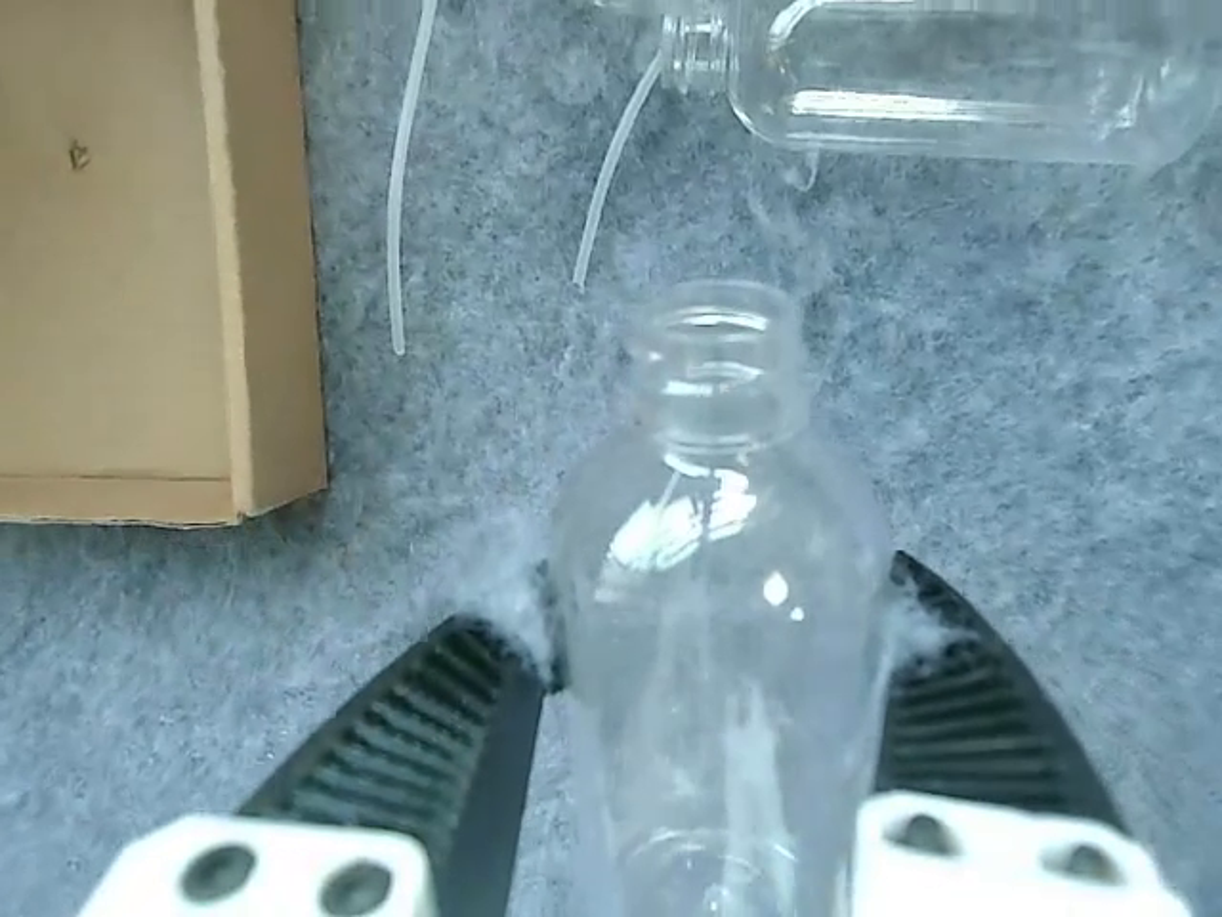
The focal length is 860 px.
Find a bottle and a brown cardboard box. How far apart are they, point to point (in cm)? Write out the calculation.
Bottle: pixel (676, 686), depth ≈ 12.4 cm
Brown cardboard box: pixel (163, 386), depth ≈ 24.8 cm
Difference across the image ≈ 14.7 cm
Depth difference = 24.8 − 12.4 = 12.4 cm
Straight-line distance = √(difference across the image² + depth difference²) = √(14.7² + 12.4²) = 19.2 cm
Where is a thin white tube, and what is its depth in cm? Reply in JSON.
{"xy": [409, 106], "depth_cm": 22.4}
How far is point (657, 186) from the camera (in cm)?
21.8
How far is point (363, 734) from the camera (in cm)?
9.6
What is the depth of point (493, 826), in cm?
9.8
